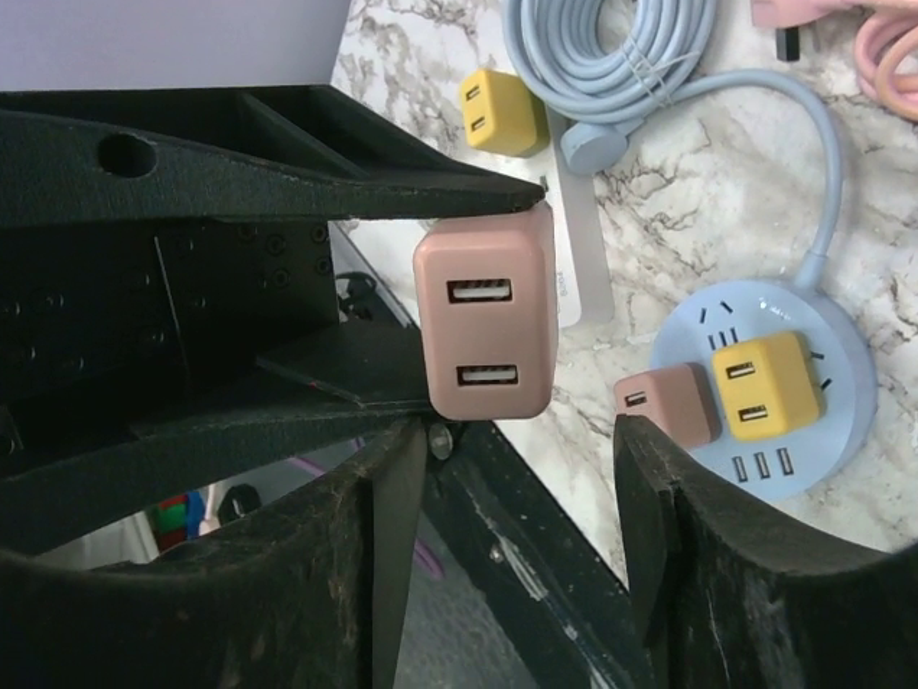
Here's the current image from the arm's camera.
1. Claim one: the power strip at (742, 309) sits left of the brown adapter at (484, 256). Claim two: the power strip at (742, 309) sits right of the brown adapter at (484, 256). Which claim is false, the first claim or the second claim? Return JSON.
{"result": "the first claim"}
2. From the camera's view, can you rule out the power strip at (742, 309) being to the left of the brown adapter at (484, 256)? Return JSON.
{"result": "yes"}
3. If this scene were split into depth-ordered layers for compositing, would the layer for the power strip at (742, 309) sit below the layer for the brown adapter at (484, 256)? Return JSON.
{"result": "yes"}
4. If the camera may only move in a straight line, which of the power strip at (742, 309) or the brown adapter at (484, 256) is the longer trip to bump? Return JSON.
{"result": "the power strip"}
